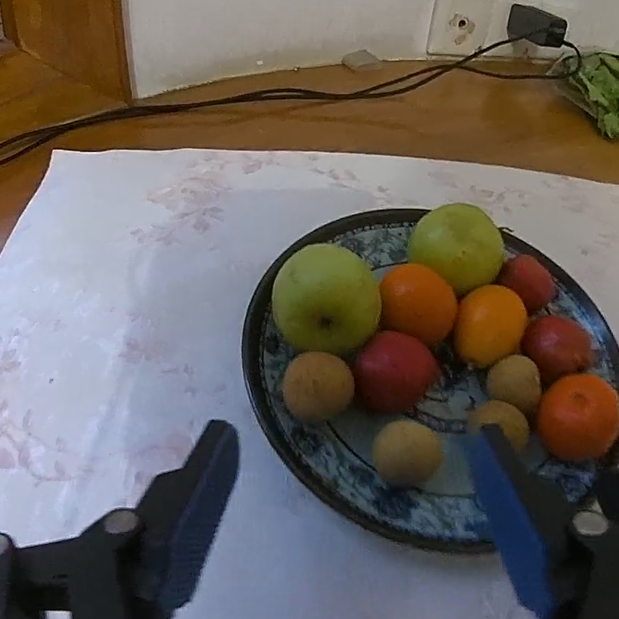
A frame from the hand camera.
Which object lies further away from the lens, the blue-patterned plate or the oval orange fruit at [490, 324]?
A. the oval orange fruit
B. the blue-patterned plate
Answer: A. the oval orange fruit
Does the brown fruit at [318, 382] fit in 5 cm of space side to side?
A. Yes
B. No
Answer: A. Yes
